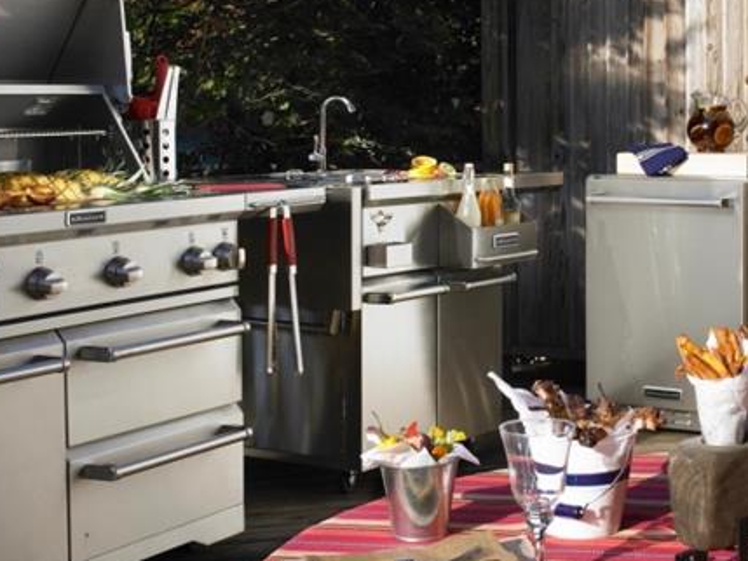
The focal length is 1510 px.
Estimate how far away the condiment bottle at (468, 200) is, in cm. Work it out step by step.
Opposite edges: (465, 163), (474, 229)
Real size ≈ 22.4 cm
Apparent size = √((474 − 465)² + (229 − 163)²) = 67 px
Distance from the camera = focal length × real size / apparent size = 1510 × 22.4 / 67 = 504.8 cm
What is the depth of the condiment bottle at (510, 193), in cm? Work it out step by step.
Opposite edges: (506, 162), (513, 223)
Real size ≈ 21.7 cm
Apparent size = √((513 − 506)² + (223 − 162)²) = 61 px
Distance from the camera = focal length × real size / apparent size = 1510 × 21.7 / 61 = 537.2 cm
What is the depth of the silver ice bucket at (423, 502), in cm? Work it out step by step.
Opposite edges: (418, 466), (418, 544)
Real size ≈ 10.0 cm
Apparent size = 544 − 466 = 78 px
Distance from the camera = focal length × real size / apparent size = 1510 × 10.0 / 78 = 193.6 cm
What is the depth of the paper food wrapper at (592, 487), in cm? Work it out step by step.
Opposite edges: (621, 421), (599, 539)
Real size ≈ 15.3 cm
Apparent size = √((621 − 599)² + (539 − 421)²) = 120 px
Distance from the camera = focal length × real size / apparent size = 1510 × 15.3 / 120 = 192.5 cm
